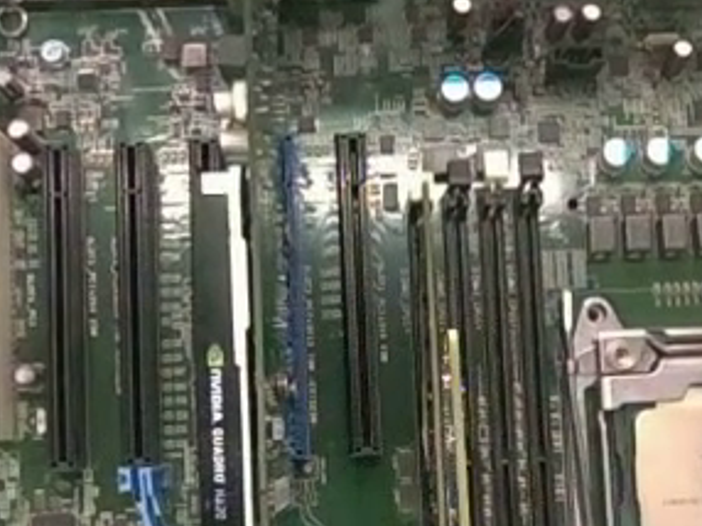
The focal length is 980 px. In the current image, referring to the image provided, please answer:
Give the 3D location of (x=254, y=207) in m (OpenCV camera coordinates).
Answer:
(-0.020, -0.011, 0.210)

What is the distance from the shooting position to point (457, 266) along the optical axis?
0.276m

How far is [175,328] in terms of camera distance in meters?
0.274

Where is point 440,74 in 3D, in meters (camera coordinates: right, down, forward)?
(0.027, -0.054, 0.290)

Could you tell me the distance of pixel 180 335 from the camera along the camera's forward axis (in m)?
0.274

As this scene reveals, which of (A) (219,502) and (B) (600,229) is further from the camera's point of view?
(B) (600,229)

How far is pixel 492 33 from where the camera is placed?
0.287 m

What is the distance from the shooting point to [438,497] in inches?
10.44

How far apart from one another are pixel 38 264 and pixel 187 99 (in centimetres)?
6.3

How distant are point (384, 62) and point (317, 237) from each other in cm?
5.5

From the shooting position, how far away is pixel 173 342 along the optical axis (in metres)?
0.273

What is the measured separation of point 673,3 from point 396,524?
0.172 meters

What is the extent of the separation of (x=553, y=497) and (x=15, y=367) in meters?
0.154

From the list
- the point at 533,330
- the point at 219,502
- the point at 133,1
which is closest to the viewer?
the point at 219,502

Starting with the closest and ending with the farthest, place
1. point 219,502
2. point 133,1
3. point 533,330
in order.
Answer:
point 219,502 → point 533,330 → point 133,1

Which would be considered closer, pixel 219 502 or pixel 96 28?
pixel 219 502

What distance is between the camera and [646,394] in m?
0.265

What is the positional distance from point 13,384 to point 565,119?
173 mm

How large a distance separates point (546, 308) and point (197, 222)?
0.365 feet

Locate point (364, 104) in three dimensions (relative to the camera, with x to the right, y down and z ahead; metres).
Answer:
(0.004, -0.045, 0.289)

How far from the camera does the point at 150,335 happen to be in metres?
0.274

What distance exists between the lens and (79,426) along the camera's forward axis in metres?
0.270
